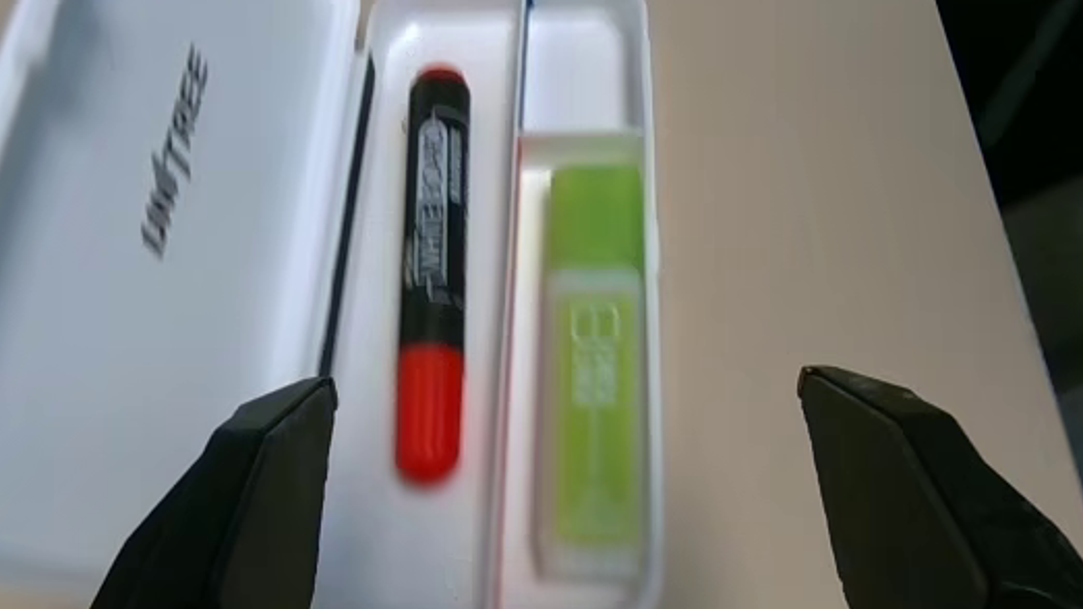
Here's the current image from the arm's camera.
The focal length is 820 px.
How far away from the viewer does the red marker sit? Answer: The depth is 201 mm.
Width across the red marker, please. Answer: Just about 16 mm.
